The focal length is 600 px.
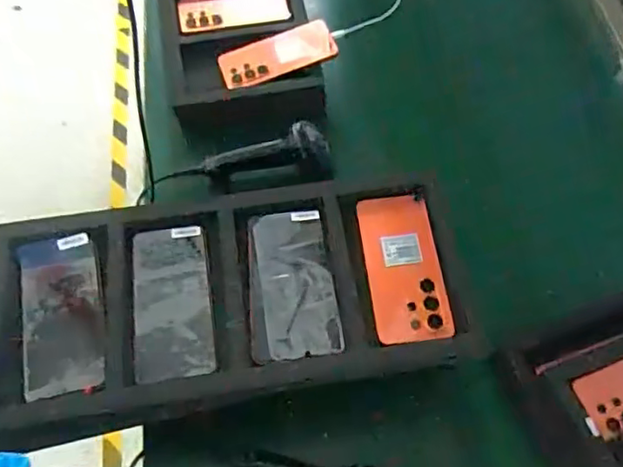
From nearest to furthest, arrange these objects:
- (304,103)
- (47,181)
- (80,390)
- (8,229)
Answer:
(80,390)
(8,229)
(304,103)
(47,181)

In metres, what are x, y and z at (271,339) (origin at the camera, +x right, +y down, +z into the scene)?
(-0.040, 0.104, 0.587)

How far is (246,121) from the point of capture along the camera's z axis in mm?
876

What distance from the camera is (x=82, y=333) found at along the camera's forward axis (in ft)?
1.979

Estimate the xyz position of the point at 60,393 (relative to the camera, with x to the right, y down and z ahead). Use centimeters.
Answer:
(-23.6, 15.1, 56.7)

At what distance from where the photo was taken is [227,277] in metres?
0.628

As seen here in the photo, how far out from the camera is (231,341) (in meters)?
0.594

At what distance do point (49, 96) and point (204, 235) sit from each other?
4.781 ft

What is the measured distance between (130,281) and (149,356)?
85mm

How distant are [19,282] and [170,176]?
275mm

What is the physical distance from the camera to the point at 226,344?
0.593 meters

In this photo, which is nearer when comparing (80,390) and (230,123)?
(80,390)

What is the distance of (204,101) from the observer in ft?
2.878

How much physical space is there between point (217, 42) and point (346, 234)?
44.9 centimetres

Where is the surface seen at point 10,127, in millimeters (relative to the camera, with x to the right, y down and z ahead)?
(-895, -315, 1802)

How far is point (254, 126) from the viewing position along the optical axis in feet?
2.859

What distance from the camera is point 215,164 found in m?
0.842

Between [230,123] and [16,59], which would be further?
[16,59]

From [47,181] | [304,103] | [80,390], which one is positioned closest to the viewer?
[80,390]

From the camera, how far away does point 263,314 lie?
60.3 centimetres

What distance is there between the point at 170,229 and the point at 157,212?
0.086ft

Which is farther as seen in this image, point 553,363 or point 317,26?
point 317,26

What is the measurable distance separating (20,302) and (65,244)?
7.2 cm
